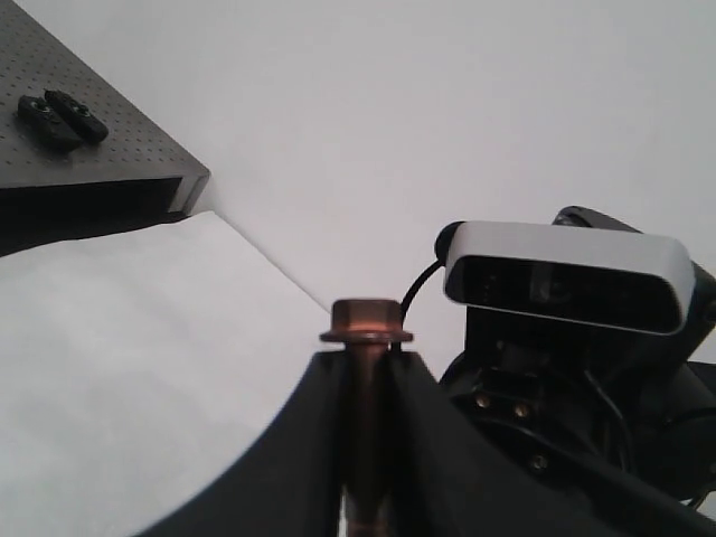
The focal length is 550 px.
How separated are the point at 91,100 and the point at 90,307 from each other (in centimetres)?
40.6

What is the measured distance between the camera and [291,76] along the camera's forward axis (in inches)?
31.55

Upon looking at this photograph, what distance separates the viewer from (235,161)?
86.9 cm

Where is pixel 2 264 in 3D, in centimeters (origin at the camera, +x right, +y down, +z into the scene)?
(-35.9, 2.0, 56.2)

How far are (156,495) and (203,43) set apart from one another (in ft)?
2.13

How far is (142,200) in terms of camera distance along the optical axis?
790mm

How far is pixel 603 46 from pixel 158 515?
658 mm

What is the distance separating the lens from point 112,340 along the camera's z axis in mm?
565

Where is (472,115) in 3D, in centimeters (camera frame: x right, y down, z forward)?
(14.7, -16.7, 71.4)

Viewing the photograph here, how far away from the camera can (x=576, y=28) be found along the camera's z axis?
2.130 ft

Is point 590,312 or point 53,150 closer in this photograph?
point 590,312

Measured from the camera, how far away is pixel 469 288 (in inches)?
7.22

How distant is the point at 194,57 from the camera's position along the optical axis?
0.86m

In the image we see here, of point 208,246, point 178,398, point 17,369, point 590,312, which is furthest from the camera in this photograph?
point 208,246

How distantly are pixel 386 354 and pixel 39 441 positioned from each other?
0.44m

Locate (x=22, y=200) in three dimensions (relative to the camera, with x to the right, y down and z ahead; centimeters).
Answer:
(-36.6, -4.8, 60.8)

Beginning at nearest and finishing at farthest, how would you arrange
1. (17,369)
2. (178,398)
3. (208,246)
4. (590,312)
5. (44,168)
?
(590,312) < (17,369) < (178,398) < (44,168) < (208,246)

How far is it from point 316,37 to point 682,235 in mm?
533

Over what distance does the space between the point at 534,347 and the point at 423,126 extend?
22.71 inches

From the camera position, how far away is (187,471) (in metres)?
0.49

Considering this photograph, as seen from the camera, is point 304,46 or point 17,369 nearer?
point 17,369

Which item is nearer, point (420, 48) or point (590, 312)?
point (590, 312)

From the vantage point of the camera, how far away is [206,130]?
0.88 metres
